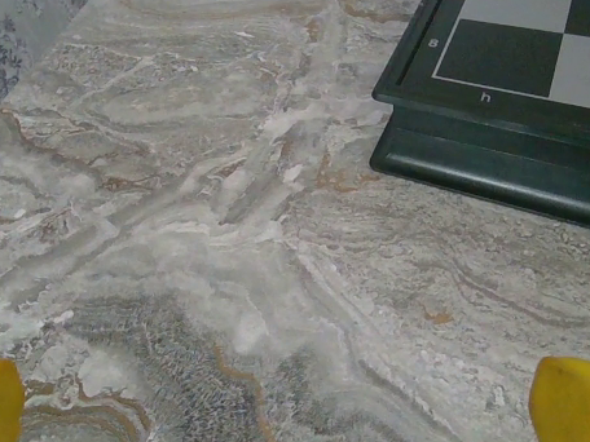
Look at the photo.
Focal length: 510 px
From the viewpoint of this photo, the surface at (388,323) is 0.18 m away.
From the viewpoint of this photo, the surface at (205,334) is 0.18 m away.
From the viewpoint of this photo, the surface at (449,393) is 0.16 m away.
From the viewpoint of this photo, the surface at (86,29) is 0.31 m away.
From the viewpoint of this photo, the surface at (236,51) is 0.28 m away.
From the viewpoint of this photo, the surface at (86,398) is 0.17 m away.
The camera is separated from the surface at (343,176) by 0.22 m.
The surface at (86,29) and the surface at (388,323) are 0.27 m apart.
